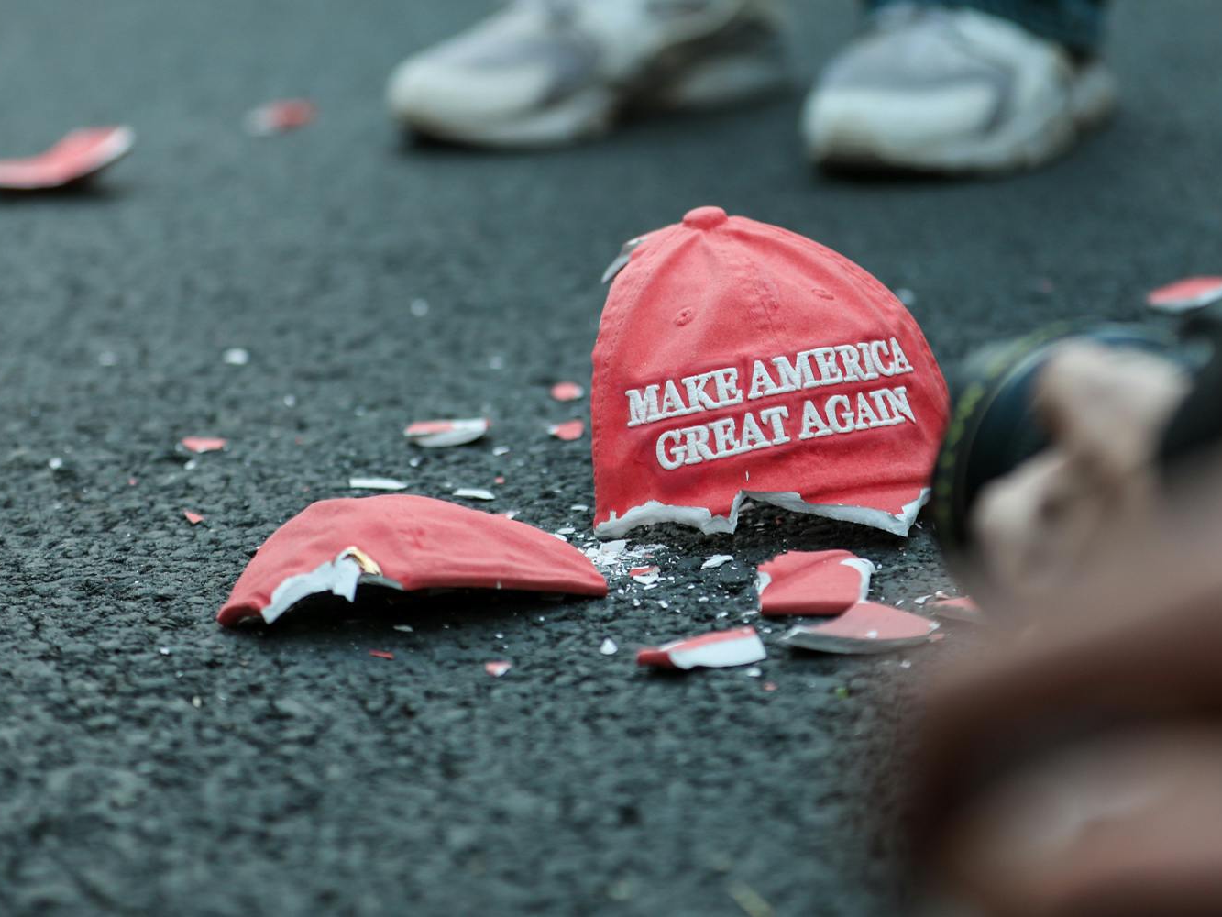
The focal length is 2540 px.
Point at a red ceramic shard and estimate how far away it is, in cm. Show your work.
Position in the image: (400, 556)
Opposite edges: (246, 567), (576, 548)
Apparent size = sqrt((576 - 246)^2 + (567 - 548)^2) = 331 px
Actual size ≈ 13.3 cm
Depth = focal length * actual size / apparent size = 2540 * 13.3 / 331 = 102.1 cm
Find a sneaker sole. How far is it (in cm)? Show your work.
Position in the image: (607, 103)
Opposite edges: (394, 117), (783, 62)
Apparent size = sqrt((783 - 394)^2 + (117 - 62)^2) = 393 px
Actual size ≈ 30.9 cm
Depth = focal length * actual size / apparent size = 2540 * 30.9 / 393 = 199.7 cm
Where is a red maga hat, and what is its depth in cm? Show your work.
Position in the image: (755, 383)
Opposite edges: (598, 347), (942, 427)
Apparent size = sqrt((942 - 598)^2 + (427 - 347)^2) = 353 px
Actual size ≈ 15.2 cm
Depth = focal length * actual size / apparent size = 2540 * 15.2 / 353 = 109.4 cm
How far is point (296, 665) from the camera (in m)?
0.98
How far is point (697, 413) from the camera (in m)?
1.07
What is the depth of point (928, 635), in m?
0.99
